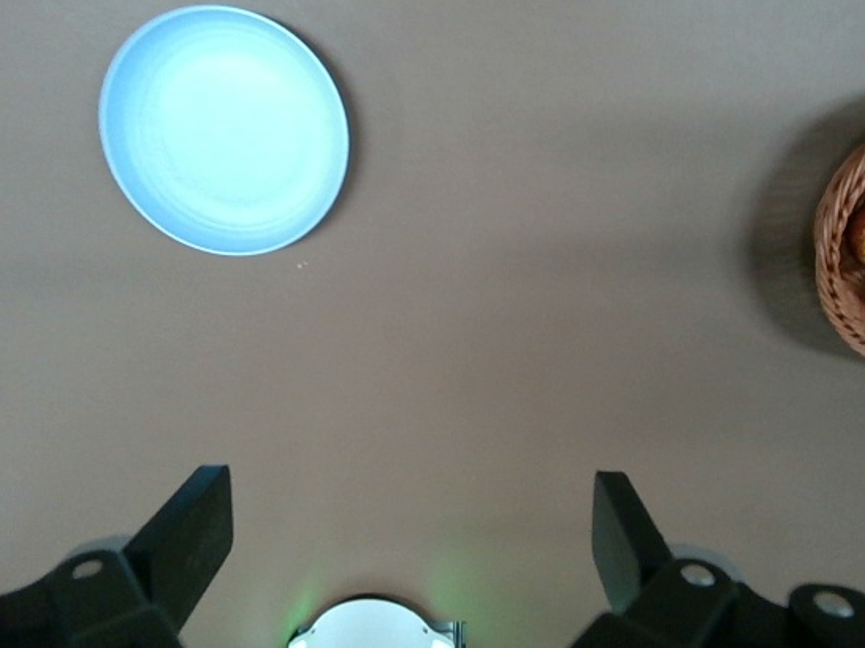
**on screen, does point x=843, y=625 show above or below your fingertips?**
below

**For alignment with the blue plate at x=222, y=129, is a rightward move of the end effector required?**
no

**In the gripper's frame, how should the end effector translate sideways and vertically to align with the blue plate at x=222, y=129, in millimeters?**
left 181 mm, up 152 mm

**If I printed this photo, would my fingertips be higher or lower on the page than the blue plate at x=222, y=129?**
lower

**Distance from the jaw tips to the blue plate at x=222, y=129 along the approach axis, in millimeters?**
360 mm

